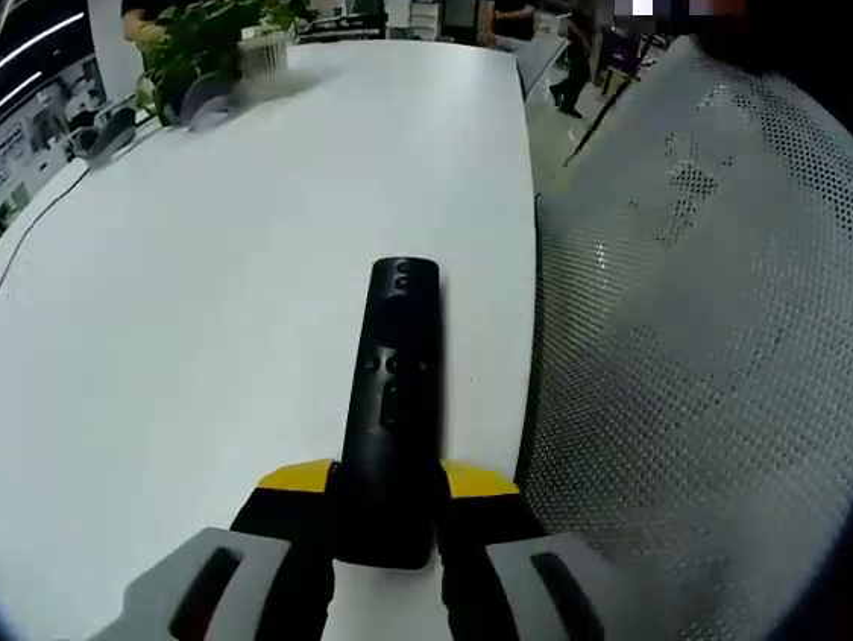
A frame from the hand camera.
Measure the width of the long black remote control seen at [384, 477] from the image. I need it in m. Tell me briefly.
The long black remote control seen at [384, 477] has a width of 0.036 metres.
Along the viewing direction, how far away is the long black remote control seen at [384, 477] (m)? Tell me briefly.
From the lens, the long black remote control seen at [384, 477] is about 0.100 metres away.
